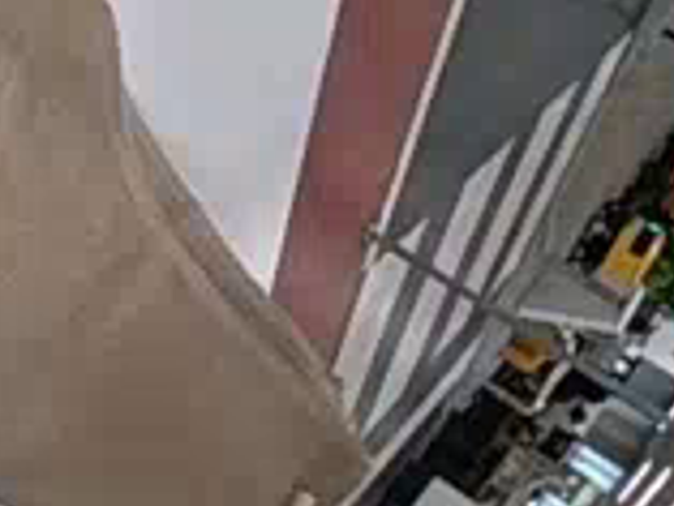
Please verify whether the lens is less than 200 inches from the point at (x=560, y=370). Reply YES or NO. NO
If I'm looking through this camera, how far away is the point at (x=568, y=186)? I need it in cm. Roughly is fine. around 747 centimetres
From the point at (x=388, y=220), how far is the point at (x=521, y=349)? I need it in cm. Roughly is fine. around 540 centimetres
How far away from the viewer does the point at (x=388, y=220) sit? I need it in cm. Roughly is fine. around 397 centimetres
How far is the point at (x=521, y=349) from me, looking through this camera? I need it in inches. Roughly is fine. around 356 inches
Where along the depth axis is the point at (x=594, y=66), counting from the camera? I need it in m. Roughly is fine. around 6.00 metres
